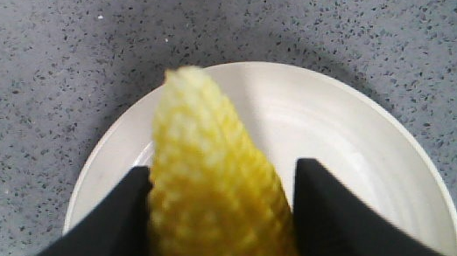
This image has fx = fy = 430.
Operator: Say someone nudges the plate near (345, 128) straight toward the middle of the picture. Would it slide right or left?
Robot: left
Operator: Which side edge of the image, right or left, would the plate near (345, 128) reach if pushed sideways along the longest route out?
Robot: left
